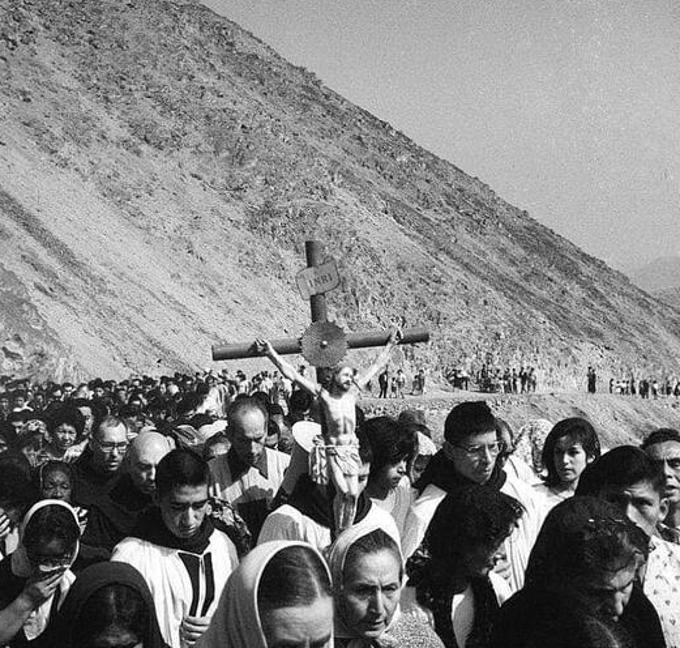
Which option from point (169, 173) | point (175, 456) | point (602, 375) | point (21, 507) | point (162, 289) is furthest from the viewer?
point (602, 375)

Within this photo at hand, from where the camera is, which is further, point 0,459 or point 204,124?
point 204,124

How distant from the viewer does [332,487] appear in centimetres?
461

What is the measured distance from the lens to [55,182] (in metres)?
40.6

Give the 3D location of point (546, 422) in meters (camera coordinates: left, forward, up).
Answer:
(-1.46, 7.48, -0.70)

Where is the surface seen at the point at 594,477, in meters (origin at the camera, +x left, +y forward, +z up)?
(-0.97, 4.02, -0.59)

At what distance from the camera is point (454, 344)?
4916 centimetres

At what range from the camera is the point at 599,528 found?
10.3 ft

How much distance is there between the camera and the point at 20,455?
221 inches

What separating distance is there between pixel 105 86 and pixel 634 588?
5229cm

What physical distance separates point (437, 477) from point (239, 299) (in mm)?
36746

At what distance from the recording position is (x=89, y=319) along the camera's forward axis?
99.8ft

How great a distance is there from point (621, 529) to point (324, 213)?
4865 centimetres

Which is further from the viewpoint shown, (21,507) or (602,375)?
(602,375)

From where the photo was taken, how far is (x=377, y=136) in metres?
70.9

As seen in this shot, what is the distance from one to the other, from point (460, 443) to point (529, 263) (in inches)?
2451

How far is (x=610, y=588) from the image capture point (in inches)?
122

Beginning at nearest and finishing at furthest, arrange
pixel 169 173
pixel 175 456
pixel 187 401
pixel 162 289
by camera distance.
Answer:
pixel 175 456, pixel 187 401, pixel 162 289, pixel 169 173

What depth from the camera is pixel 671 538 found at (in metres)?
4.25

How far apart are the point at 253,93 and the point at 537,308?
21.2 metres

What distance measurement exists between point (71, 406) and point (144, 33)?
185 ft

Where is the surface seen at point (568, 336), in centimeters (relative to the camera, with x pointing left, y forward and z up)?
(-1251, 5790, -68)

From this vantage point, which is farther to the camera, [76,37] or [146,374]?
[76,37]
